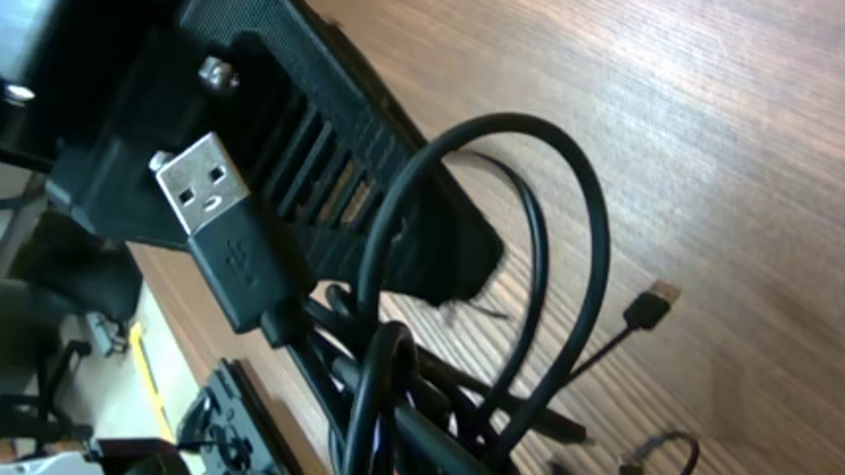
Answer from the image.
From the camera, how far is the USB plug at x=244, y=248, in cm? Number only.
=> 11
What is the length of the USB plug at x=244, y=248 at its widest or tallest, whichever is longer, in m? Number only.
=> 0.04
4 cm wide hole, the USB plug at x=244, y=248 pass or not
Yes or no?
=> yes
